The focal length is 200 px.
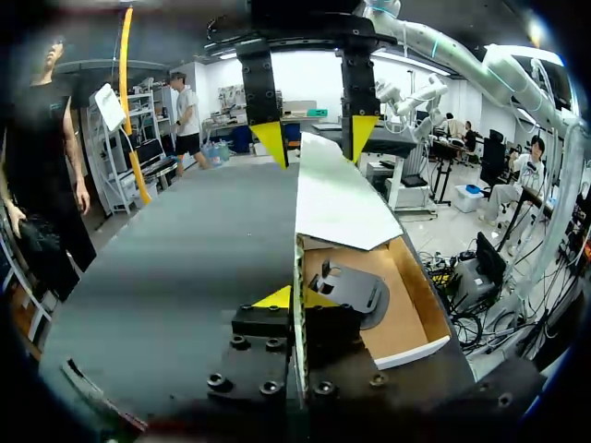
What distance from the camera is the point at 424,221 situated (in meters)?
1.64

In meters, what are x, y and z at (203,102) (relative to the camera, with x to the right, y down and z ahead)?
(-2.305, -2.817, 3.811)

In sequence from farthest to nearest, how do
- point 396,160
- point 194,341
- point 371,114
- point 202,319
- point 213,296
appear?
1. point 396,160
2. point 213,296
3. point 202,319
4. point 194,341
5. point 371,114

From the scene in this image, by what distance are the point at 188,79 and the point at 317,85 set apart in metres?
3.14

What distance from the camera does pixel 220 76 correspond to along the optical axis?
3733 millimetres

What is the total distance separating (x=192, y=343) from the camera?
0.16m

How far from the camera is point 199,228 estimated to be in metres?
0.36

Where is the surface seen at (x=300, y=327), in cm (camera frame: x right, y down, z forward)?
(0.1, 4.9, 7.6)

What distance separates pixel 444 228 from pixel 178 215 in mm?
2088

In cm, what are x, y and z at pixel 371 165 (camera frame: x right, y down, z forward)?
(83.4, -57.7, 202.5)

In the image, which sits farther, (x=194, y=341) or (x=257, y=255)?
(x=257, y=255)

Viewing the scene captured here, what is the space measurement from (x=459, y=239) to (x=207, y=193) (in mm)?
2026

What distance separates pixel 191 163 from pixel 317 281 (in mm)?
4444

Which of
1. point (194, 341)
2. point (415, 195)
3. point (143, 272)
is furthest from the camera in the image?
point (415, 195)

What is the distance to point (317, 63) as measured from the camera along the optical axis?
11.669 feet

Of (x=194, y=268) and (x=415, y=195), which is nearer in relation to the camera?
(x=194, y=268)

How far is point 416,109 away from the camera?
1.75 meters

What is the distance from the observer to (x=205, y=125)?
154.03 inches

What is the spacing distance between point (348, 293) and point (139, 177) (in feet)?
2.93

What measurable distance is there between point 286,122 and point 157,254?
444.2cm

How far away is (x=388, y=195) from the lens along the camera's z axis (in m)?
1.62

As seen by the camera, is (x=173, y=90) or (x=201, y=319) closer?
(x=201, y=319)

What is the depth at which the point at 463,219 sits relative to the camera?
1.64 m
